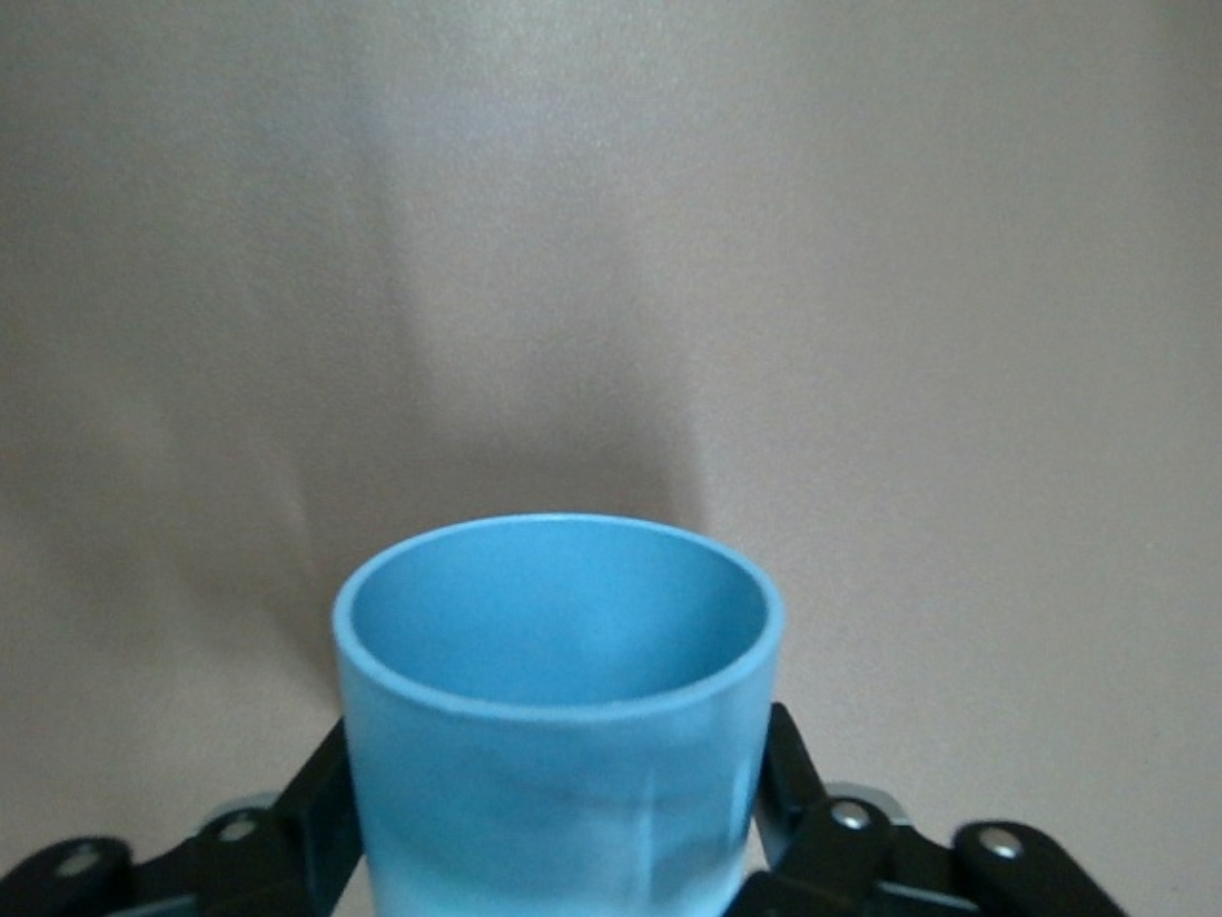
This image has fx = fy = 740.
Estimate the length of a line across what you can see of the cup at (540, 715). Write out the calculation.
Real span ≈ 6.6 cm
Edge pixels: (346, 715), (768, 715)
Span in pixels = 768 − 346 = 422 px
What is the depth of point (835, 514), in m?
0.189
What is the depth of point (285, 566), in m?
0.164
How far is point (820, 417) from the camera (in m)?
0.184
